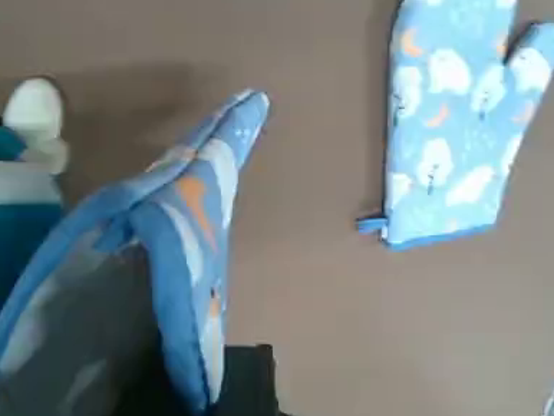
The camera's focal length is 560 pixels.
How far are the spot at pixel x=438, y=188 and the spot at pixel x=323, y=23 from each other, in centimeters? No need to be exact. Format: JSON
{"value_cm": 20}
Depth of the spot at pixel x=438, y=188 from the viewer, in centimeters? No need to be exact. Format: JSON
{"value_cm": 53}
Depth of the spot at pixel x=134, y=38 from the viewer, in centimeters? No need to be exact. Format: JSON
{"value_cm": 38}
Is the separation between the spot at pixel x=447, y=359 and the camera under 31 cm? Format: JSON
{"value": false}
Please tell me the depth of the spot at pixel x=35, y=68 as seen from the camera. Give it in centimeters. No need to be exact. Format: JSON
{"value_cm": 37}
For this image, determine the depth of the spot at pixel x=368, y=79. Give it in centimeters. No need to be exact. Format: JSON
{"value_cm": 47}
